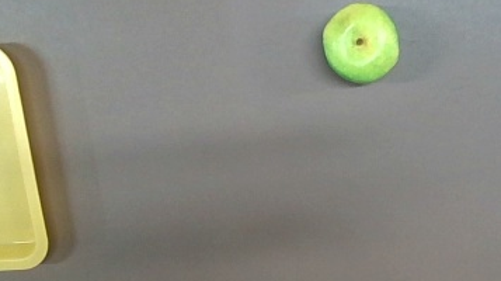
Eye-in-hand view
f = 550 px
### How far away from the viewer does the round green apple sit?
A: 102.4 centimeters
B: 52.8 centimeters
B

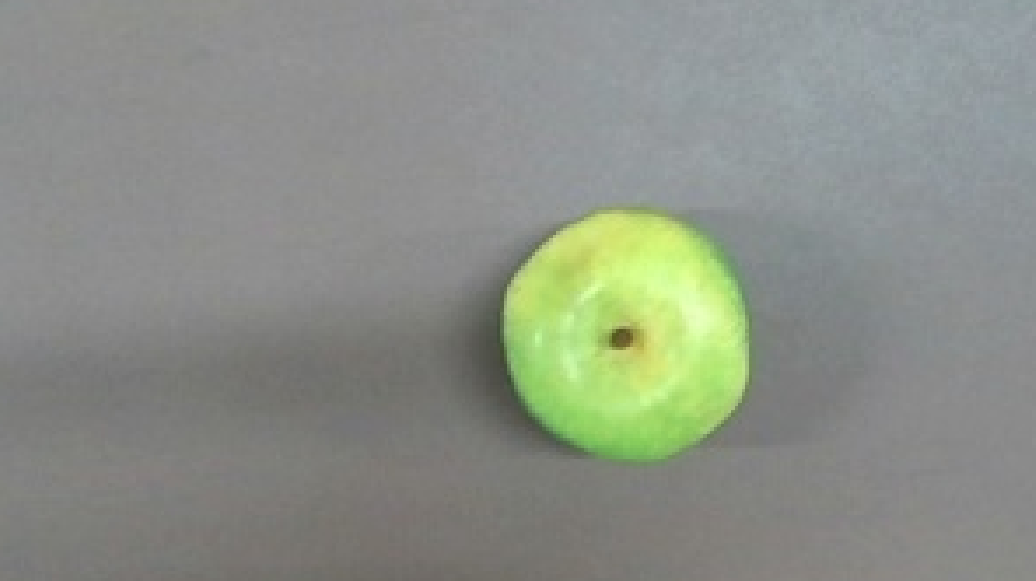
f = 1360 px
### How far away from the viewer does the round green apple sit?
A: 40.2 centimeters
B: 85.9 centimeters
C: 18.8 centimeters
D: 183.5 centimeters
A

